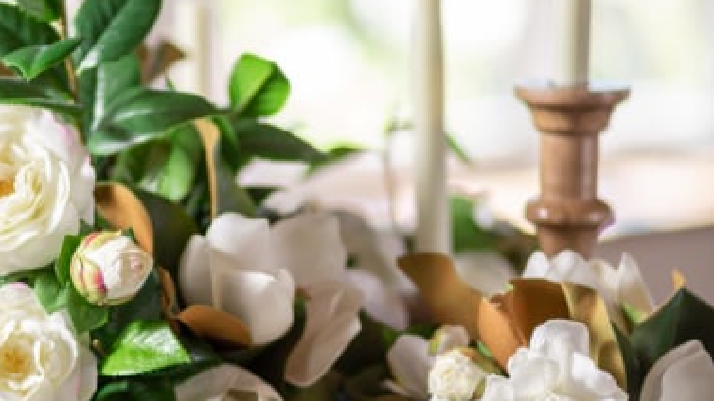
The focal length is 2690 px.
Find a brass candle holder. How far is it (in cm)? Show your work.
Position in the image: (569, 163)
Opposite edges: (567, 246), (571, 86)
Span in pixels = sqrt((571 - 567)^2 + (246 - 86)^2) = 160 px
Actual span ≈ 9.9 cm
Depth = focal length * actual span / span in pixels = 2690 * 9.9 / 160 = 166.4 cm
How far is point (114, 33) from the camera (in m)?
1.556
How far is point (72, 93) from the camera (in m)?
1.551
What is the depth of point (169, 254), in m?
1.530
